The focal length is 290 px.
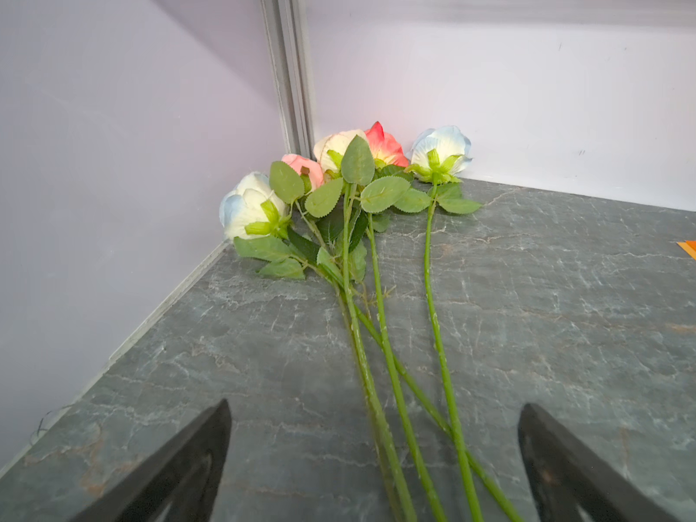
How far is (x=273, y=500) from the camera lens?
0.544 ft

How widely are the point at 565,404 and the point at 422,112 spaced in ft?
1.17

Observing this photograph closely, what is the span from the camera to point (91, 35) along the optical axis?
0.735 feet

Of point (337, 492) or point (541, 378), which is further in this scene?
point (541, 378)

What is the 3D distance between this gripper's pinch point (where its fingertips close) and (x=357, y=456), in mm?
102

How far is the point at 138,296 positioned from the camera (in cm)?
28.3

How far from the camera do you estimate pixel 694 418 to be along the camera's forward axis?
0.17 meters

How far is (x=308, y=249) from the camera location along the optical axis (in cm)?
28.8

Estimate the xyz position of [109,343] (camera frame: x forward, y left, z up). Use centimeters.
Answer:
(26.4, 20.1, -6.5)

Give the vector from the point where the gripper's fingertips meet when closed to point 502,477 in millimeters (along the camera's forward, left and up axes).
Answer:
(69, -83, -66)

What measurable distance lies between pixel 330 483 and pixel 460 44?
0.43 m

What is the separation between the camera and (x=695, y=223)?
0.31 meters

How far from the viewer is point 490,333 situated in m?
0.23

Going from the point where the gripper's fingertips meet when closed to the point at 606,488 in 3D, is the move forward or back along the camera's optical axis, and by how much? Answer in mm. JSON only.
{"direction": "back", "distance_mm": 35}

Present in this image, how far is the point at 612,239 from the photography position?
29.6 centimetres

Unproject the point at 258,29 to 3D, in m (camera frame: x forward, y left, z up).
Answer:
(0.375, 0.111, 0.273)

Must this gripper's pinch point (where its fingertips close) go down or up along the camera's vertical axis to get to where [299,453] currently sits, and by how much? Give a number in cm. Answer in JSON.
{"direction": "down", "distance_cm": 5.9}

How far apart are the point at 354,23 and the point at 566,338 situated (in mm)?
409

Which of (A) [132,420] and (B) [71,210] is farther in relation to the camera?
(B) [71,210]

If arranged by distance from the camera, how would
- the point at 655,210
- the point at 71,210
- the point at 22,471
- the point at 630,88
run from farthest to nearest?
the point at 655,210
the point at 630,88
the point at 71,210
the point at 22,471

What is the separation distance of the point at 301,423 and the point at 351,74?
40.7cm

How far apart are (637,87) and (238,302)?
47.2 cm

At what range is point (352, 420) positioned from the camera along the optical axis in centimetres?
19.1

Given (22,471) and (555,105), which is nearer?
(22,471)

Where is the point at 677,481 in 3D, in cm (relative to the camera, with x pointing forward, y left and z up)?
(15.3, -18.4, -11.5)

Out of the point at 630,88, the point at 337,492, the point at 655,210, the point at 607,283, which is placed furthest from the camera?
the point at 655,210

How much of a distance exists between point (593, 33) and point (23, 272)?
1.765ft
